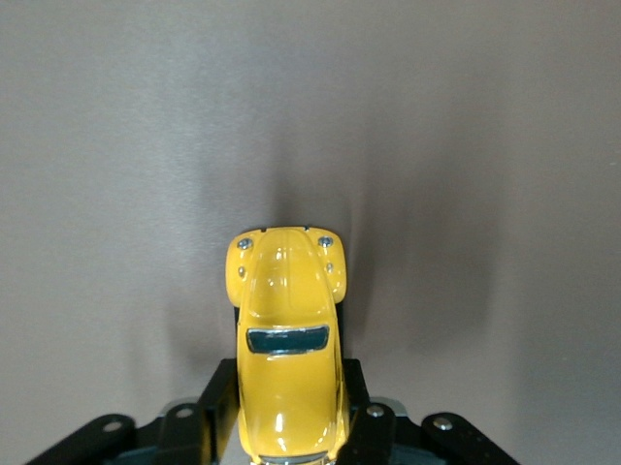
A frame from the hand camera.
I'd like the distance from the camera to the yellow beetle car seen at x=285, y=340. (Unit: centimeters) Around 13.5 centimeters.
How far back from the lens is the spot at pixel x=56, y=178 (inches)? It's 5.9 inches away.
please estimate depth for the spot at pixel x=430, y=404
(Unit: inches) It's 7.0 inches away.
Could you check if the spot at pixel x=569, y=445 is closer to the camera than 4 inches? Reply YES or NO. NO
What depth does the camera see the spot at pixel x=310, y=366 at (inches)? 5.4 inches.
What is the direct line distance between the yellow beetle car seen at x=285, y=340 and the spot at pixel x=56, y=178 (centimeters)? It comes to 11.2 centimeters.
